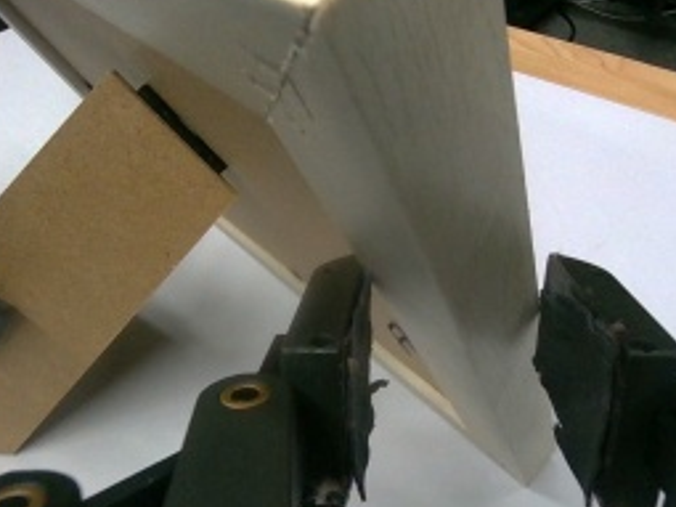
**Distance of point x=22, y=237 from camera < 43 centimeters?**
Yes

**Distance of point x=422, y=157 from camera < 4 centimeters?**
No

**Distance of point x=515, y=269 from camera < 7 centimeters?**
No

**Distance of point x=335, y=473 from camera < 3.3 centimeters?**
No

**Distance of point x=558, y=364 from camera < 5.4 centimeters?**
No

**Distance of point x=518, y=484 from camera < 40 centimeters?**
Yes

